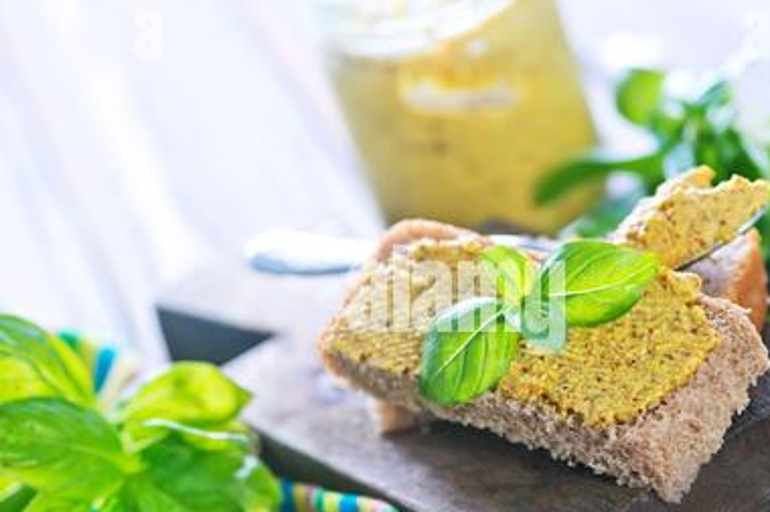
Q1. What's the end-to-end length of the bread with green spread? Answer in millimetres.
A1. Best guess, 99 mm.

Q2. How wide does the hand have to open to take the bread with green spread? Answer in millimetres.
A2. Close to 49 mm.

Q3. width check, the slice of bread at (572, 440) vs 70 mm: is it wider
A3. no

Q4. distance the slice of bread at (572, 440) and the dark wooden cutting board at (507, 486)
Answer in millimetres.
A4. I'd say 24 mm.

